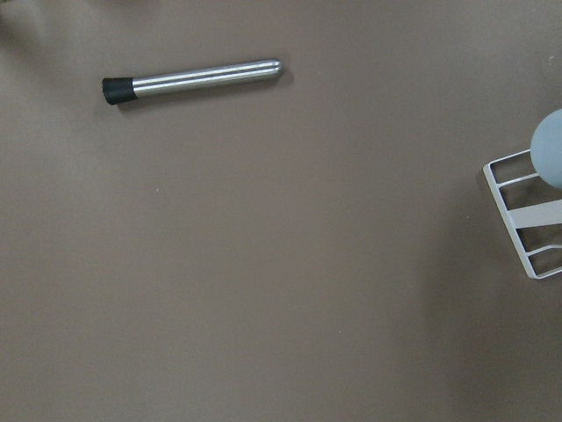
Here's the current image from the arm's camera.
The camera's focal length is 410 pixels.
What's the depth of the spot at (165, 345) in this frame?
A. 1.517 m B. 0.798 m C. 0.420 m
C
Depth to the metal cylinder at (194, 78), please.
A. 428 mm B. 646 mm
A
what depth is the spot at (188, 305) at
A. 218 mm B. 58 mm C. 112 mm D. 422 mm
D
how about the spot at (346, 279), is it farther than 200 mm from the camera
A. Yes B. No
A
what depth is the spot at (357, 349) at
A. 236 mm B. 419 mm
B
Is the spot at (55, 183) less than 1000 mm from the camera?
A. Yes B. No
A
